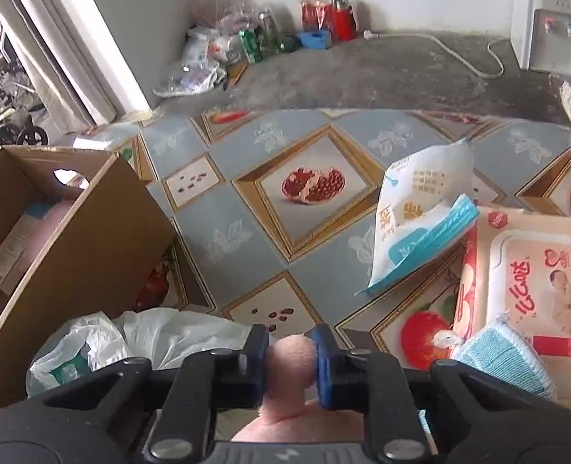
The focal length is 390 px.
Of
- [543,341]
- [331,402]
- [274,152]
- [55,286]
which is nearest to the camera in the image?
[331,402]

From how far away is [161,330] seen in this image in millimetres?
265

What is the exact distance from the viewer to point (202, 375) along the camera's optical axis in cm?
8.2

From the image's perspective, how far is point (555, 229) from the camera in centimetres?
25.5

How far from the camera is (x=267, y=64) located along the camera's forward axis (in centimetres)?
163.8

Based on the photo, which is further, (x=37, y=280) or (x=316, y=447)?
(x=37, y=280)

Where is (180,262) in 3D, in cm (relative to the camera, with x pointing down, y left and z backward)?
(3.1, 11.0, -40.1)

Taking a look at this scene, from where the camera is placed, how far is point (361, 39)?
5.393 feet

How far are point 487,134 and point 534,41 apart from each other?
1.19m

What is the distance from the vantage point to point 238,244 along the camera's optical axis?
1.322 feet

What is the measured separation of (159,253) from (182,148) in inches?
7.35

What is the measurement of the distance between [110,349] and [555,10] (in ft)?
5.36

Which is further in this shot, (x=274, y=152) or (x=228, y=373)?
(x=274, y=152)

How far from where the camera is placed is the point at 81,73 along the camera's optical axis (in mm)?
1511

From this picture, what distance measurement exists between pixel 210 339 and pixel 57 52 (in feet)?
5.67

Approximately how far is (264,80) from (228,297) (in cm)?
137.6

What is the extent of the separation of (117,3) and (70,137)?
0.83 metres

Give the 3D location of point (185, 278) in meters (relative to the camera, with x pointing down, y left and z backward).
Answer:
(0.047, 0.101, -0.387)

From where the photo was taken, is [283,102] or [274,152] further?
[283,102]

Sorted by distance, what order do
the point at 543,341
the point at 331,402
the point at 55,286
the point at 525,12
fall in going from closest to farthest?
the point at 331,402 < the point at 543,341 < the point at 55,286 < the point at 525,12

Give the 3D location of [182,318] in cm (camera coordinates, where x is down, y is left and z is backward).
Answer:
(6.3, 7.6, -27.9)

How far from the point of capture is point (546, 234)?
0.836ft

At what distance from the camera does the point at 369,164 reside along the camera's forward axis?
432 millimetres
